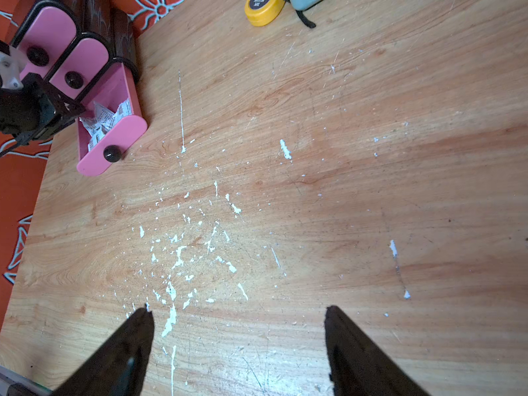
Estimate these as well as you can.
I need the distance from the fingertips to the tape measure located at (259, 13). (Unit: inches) 14.7 inches
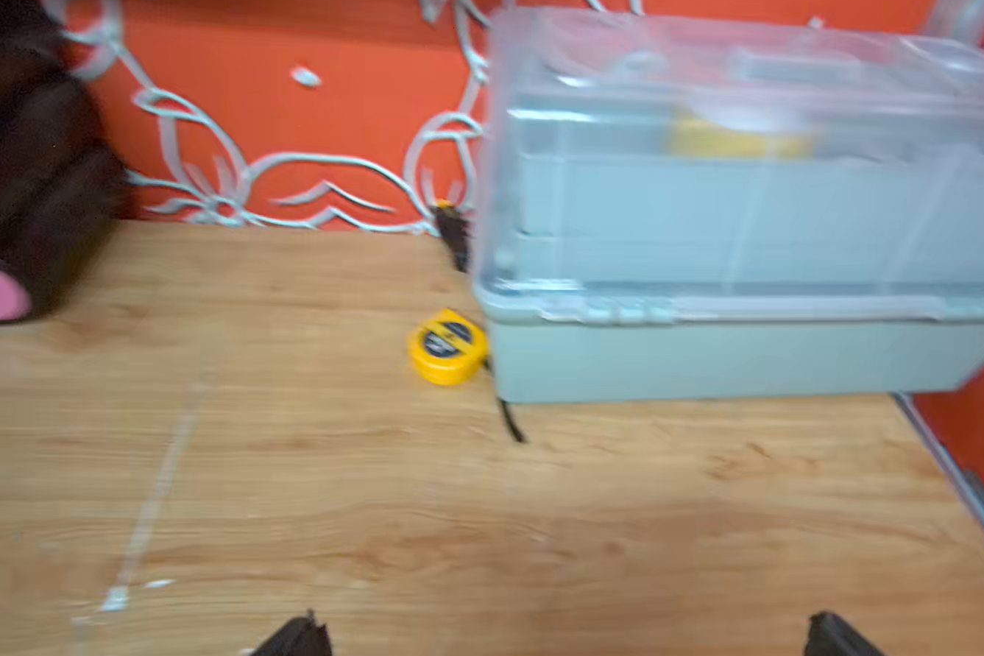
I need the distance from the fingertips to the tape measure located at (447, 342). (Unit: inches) 13.2 inches
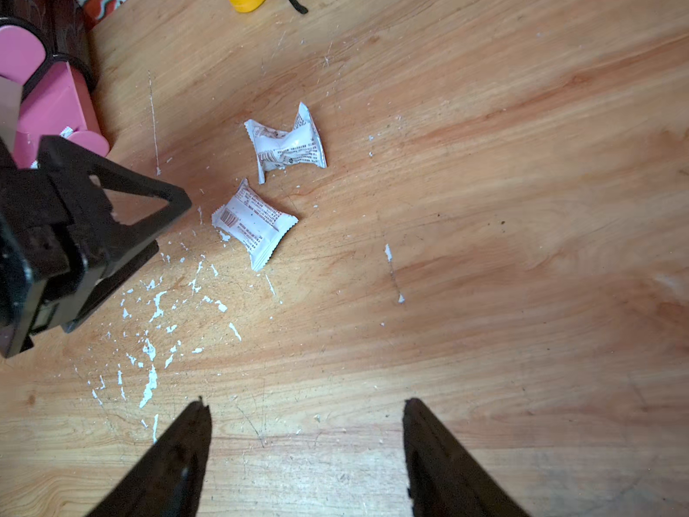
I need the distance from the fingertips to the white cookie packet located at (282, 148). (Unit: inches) 8.0 inches
